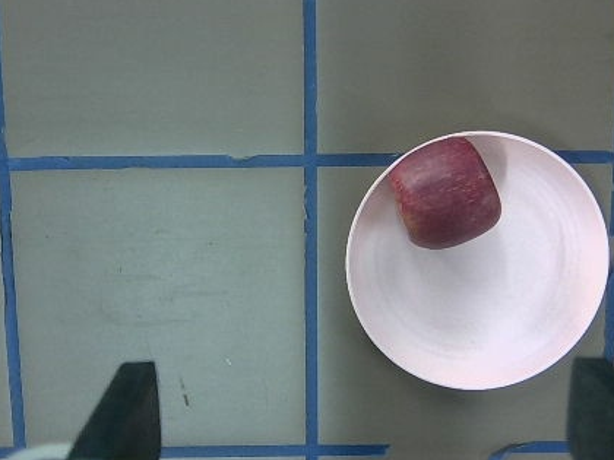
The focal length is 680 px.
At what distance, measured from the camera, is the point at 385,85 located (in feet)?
1.693

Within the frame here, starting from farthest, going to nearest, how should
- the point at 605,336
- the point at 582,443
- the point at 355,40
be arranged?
the point at 605,336, the point at 355,40, the point at 582,443

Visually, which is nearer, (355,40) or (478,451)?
(355,40)

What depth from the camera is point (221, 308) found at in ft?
1.781

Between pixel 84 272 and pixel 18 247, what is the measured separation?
0.178 feet

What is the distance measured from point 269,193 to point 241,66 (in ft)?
0.324

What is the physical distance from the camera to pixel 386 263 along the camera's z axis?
0.523 meters

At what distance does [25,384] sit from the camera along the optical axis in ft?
1.813

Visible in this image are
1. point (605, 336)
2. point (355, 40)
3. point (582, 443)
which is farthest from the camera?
point (605, 336)

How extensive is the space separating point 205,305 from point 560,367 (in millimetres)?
288

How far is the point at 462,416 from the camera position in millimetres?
555

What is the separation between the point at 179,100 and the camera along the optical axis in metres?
0.518

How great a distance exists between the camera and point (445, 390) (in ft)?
1.811

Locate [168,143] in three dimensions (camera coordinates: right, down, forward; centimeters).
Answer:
(-10.6, -6.6, 52.4)

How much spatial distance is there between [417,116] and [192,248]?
0.663 ft

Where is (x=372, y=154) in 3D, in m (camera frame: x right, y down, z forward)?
(0.050, -0.058, 0.524)

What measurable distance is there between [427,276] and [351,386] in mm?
108

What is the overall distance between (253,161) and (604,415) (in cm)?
41.8

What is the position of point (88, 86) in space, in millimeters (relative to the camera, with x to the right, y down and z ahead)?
(-166, -109, 517)

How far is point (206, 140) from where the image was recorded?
523mm

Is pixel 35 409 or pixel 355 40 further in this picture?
pixel 35 409

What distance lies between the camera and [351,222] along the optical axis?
53.2 cm

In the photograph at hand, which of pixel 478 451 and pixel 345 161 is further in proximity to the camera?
pixel 478 451
